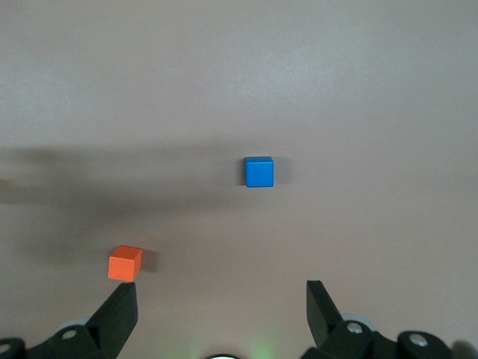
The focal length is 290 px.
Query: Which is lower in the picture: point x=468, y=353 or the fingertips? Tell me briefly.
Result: Point x=468, y=353 is lower in the picture.
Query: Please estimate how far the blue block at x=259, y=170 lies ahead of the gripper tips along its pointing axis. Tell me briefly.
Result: Close to 36.3 centimetres.
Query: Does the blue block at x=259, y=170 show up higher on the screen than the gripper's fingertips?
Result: Yes.
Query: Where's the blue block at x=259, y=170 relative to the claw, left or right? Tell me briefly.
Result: Confirmed: right.
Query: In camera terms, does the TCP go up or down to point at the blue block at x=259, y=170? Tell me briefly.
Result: Should be up.
